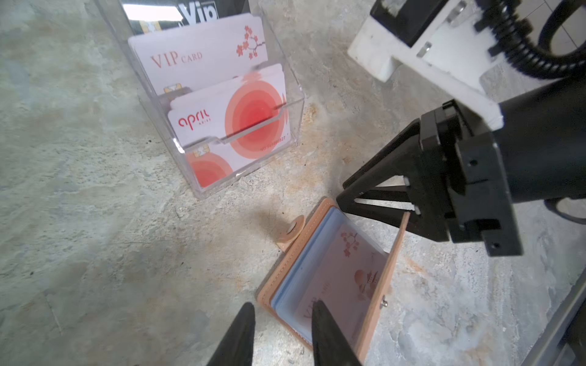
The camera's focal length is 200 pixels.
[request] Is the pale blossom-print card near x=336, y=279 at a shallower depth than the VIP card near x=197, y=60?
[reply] no
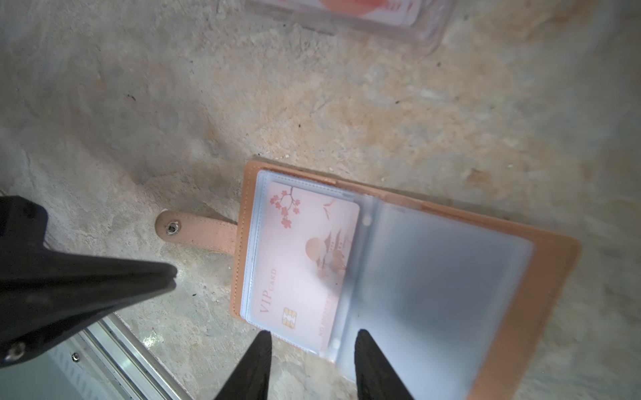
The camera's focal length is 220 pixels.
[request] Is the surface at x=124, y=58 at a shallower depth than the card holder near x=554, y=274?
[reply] no
